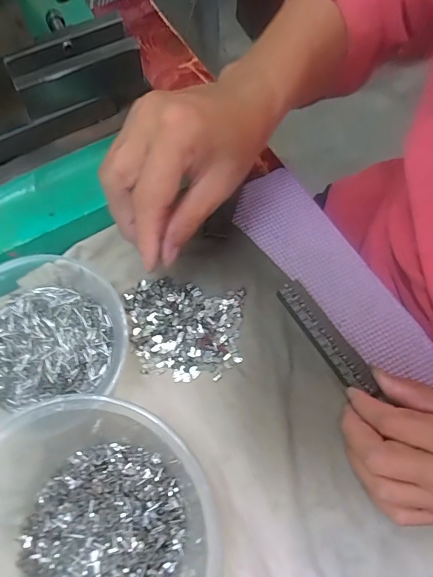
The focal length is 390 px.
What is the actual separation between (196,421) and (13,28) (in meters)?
0.282

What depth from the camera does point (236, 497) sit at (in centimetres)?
24.1

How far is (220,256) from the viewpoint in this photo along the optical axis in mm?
318

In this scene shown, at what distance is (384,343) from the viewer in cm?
29.9

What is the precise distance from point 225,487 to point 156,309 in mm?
135

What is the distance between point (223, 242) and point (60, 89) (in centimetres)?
15.7

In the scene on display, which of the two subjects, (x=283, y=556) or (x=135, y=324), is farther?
(x=135, y=324)

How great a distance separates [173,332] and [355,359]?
130 mm

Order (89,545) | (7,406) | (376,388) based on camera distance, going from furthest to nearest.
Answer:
(376,388) → (7,406) → (89,545)

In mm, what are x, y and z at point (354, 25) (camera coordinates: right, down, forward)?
(94, -179, 308)

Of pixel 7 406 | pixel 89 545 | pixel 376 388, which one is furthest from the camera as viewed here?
pixel 376 388

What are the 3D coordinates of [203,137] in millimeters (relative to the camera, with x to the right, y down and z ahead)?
(-9, -77, 217)

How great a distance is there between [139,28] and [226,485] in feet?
1.587

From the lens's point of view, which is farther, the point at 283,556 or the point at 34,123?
the point at 34,123

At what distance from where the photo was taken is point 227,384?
0.275 m

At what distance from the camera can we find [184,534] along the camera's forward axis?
0.227 m

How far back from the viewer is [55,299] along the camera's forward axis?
275mm

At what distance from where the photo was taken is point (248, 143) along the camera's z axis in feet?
0.812

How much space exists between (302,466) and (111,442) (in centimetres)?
13.3

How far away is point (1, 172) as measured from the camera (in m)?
0.281

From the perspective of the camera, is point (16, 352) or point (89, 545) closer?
point (89, 545)

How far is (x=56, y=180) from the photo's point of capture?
29.1 cm

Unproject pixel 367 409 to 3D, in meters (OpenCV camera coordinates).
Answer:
(0.094, 0.080, 0.246)
